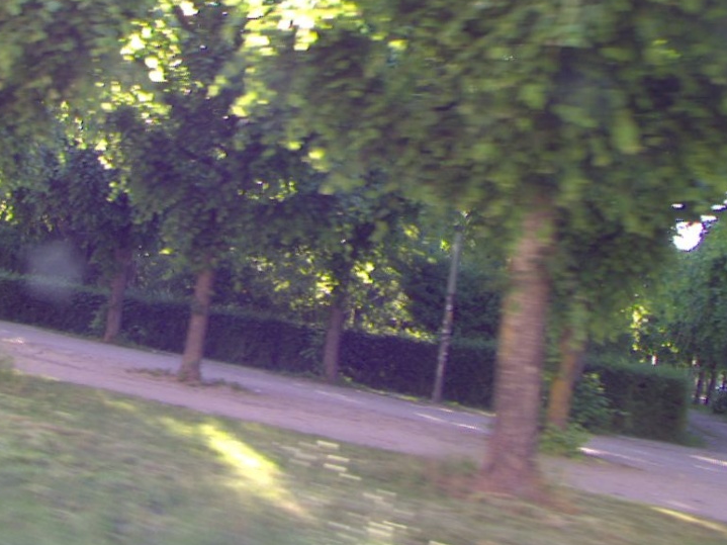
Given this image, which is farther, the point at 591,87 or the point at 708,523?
the point at 708,523

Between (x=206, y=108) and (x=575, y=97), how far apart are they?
10.4m

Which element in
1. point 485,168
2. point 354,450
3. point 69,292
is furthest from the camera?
point 69,292

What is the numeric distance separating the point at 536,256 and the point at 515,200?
752 mm

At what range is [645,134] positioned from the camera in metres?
9.05

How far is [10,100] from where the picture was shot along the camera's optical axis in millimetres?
10951

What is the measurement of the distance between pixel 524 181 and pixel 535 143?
482 millimetres

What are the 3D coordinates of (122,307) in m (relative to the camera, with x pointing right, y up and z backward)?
(-6.67, -0.94, -27.02)

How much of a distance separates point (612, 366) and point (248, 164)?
13.5 m

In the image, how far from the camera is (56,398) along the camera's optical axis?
10746 mm

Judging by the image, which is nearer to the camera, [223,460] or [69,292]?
[223,460]

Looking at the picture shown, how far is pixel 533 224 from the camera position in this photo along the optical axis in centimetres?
887

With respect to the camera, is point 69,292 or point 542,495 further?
point 69,292

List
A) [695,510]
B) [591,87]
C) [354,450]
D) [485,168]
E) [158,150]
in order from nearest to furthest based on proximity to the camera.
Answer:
1. [591,87]
2. [485,168]
3. [354,450]
4. [695,510]
5. [158,150]

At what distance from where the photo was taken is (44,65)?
920 cm

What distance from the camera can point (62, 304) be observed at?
33.2m

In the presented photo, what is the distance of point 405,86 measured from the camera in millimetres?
10297

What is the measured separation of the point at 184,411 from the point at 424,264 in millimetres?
18995

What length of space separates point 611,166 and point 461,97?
1.62 m

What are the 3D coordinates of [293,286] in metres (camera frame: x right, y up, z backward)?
(-2.11, -0.39, -29.32)

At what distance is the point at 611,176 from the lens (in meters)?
8.74

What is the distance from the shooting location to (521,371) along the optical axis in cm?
884

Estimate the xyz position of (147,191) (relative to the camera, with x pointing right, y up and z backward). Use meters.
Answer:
(-4.05, 1.47, -18.34)
